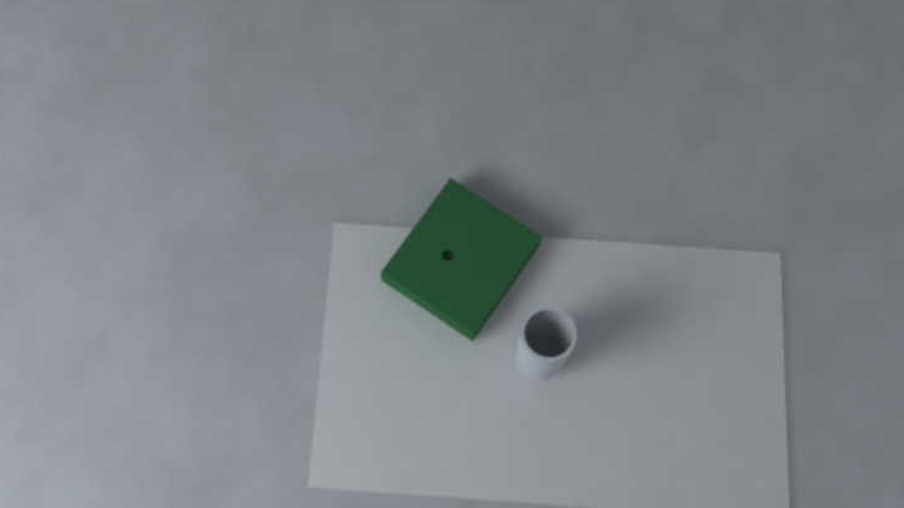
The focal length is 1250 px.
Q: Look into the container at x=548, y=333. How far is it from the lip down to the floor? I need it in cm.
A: 6.8 cm.
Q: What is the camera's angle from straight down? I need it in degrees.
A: 19 degrees.
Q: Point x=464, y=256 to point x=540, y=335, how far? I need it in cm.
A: 8.6 cm.
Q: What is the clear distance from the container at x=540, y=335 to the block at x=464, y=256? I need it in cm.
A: 3.1 cm.
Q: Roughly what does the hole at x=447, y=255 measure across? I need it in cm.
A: 0.9 cm.
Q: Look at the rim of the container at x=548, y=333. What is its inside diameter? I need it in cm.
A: 3.6 cm.
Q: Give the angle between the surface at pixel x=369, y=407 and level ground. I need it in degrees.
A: 0 degrees.
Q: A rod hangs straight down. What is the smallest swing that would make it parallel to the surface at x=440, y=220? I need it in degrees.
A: 90 degrees.
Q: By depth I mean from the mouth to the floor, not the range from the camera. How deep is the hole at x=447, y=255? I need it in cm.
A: 0.9 cm.
